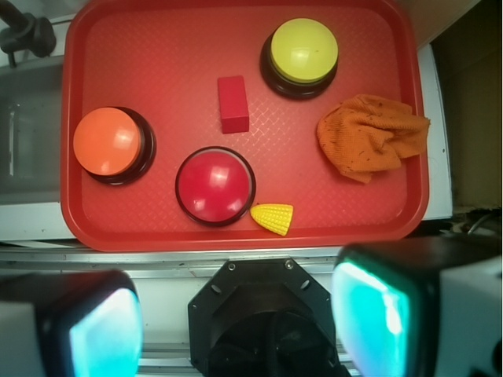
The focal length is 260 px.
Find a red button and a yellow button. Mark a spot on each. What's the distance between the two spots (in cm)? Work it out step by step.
Red button: pixel (213, 184), depth ≈ 25.4 cm
Yellow button: pixel (302, 52), depth ≈ 26.3 cm
Difference in the image plane ≈ 16.5 cm
Depth difference = 26.3 − 25.4 = 0.9 cm
Distance = √(difference in the image plane² + depth difference²) = √(16.5² + 0.9²) = 16.5 cm
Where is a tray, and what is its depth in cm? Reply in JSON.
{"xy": [236, 236], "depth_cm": 28.3}
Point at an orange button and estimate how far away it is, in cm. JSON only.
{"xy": [108, 141], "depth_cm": 25.7}
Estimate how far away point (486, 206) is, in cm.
27.3
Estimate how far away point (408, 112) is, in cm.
28.5
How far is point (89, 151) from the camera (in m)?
0.26
